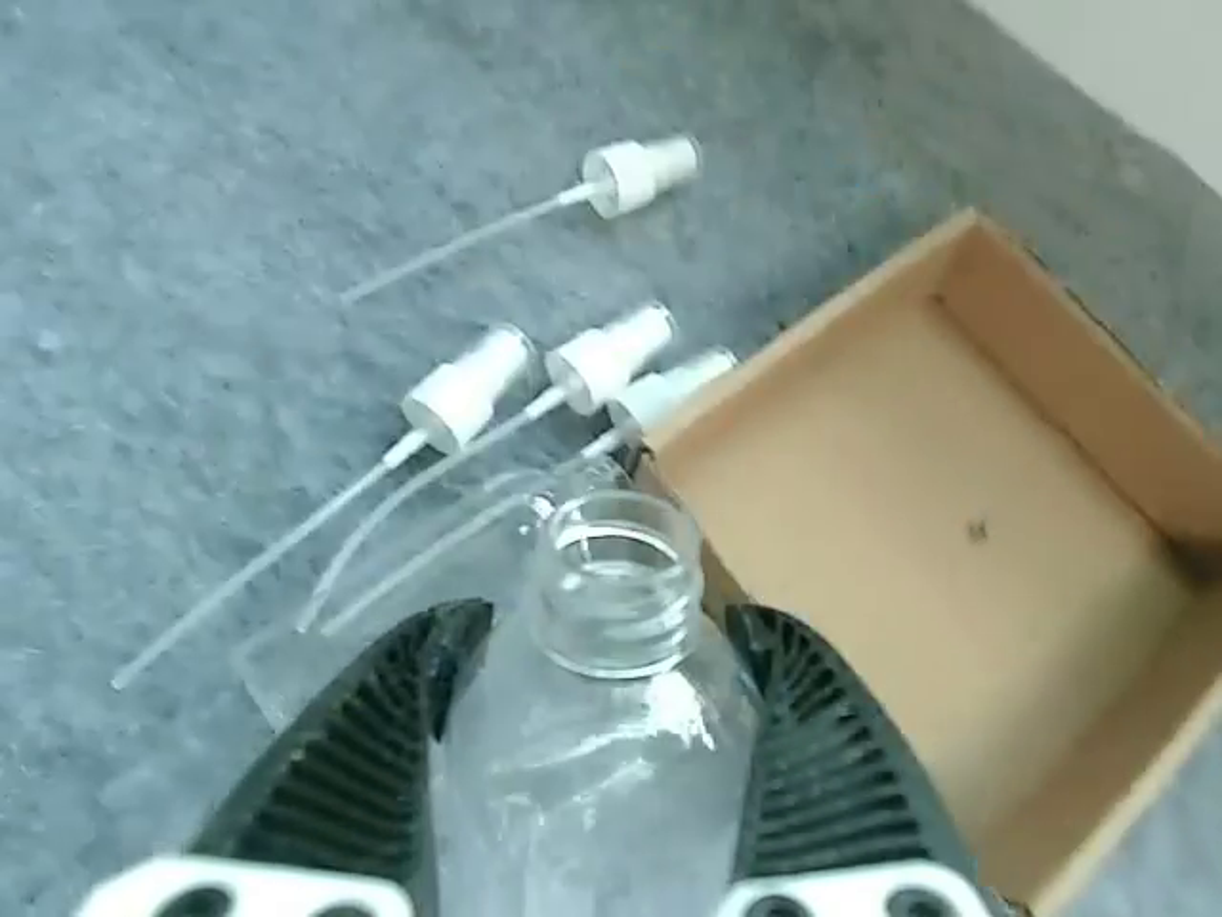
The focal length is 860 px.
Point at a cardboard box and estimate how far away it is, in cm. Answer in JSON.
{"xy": [955, 518], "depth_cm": 28.7}
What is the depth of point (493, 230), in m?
0.298
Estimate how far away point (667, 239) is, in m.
0.311
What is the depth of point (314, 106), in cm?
30.4
